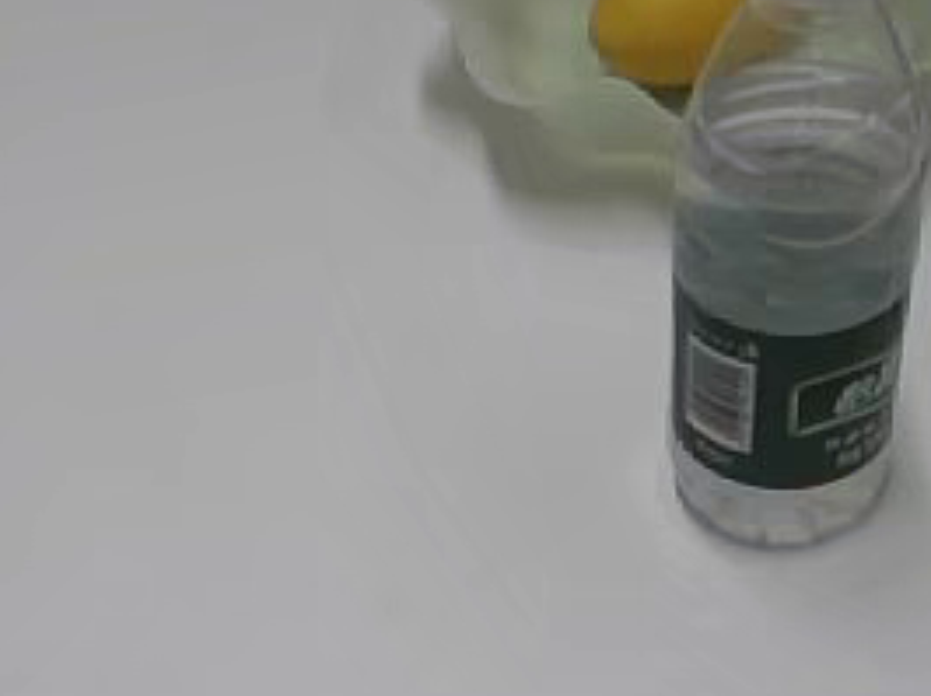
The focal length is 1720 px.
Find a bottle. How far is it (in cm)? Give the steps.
Position in the image: (803, 127)
Edge pixels: (675, 183), (919, 210)
Size in pixels = √((919 − 675)² + (210 − 183)²) = 245 px
Real size ≈ 5.4 cm
Distance = focal length × real size ÷ size in pixels = 1720 × 5.4 ÷ 245 = 37.9 cm
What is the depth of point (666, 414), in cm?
49.1
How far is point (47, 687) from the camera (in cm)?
44.1
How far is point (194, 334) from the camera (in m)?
0.528
